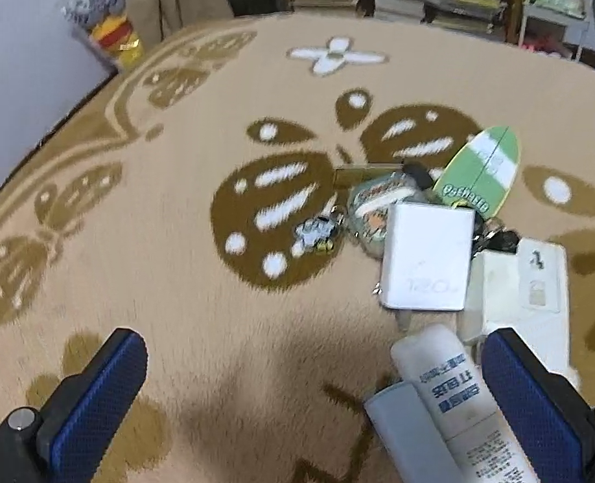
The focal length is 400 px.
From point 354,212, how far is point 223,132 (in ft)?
0.541

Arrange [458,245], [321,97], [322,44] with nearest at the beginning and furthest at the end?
1. [458,245]
2. [321,97]
3. [322,44]

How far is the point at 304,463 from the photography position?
0.204 meters

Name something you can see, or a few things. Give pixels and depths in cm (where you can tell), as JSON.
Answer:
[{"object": "white tube", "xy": [468, 423], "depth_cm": 18.9}, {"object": "white charger block", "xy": [428, 258], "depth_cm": 22.8}, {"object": "grey-blue power bank", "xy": [417, 461], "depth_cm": 18.0}, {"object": "tan flowered blanket", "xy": [165, 313], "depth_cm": 26.5}, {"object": "green oval board", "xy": [479, 169], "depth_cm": 29.4}, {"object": "white box", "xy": [521, 300]}]

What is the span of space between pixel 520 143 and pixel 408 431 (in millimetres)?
272

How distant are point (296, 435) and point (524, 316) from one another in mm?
158

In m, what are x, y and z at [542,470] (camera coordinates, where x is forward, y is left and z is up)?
(0.065, -0.053, -0.052)

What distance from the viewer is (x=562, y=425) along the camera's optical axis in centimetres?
6.1

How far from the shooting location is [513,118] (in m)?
0.337

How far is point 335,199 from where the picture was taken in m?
0.307

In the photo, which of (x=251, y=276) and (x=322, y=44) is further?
(x=322, y=44)

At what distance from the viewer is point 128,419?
22.3cm

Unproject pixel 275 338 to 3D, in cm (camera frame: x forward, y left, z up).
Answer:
(24.9, 1.4, -6.2)

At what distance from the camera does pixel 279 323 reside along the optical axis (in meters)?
0.254

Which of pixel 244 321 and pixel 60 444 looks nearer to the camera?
pixel 60 444

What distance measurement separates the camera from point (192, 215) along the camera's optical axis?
0.311m

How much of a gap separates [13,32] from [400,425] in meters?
1.269

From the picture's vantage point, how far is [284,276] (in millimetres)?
274
